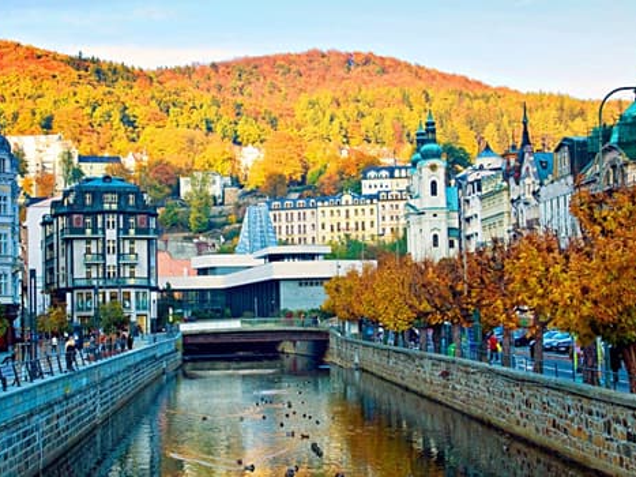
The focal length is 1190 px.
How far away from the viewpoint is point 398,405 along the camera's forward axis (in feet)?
195

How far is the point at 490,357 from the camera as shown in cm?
4974

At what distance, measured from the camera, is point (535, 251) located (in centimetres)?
3899

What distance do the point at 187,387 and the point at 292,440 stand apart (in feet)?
103

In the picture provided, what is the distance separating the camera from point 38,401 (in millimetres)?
36500

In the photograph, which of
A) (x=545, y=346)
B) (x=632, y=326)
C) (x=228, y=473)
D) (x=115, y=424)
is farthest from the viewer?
(x=545, y=346)

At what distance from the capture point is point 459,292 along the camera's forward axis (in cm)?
5893

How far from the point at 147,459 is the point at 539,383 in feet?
45.7

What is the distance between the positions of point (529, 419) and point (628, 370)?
783 cm

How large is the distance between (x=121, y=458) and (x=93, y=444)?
11.5 ft

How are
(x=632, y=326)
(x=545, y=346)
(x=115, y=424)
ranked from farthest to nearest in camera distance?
1. (x=545, y=346)
2. (x=115, y=424)
3. (x=632, y=326)

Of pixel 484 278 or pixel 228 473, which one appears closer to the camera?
pixel 228 473

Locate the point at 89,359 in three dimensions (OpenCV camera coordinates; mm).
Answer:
(-10734, 5656, 55606)

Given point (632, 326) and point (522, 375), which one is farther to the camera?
point (522, 375)

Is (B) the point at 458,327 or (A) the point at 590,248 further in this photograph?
(B) the point at 458,327

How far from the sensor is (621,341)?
33.3m

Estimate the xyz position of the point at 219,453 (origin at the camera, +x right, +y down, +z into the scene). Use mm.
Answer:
(-3628, 7938, 43981)

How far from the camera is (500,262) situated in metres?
53.2

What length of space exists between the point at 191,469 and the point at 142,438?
9.17 m

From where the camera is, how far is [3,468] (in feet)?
101

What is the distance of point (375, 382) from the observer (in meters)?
76.0

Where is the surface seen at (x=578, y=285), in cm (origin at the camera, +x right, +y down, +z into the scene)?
(712, 129, 3283)

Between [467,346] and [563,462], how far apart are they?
2777 cm
